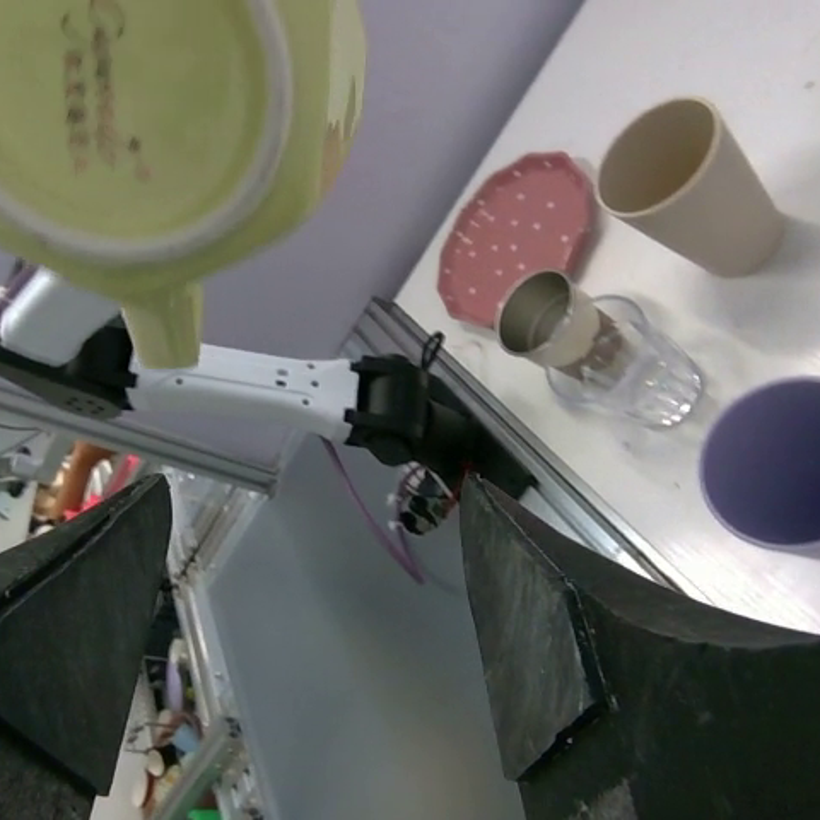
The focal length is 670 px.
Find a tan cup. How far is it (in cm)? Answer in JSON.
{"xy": [673, 149], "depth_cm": 48.3}
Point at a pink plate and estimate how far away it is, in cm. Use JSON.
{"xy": [525, 222], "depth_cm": 70.6}
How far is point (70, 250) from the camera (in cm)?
9.6
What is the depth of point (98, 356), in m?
0.543
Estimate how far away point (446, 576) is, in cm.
64.3
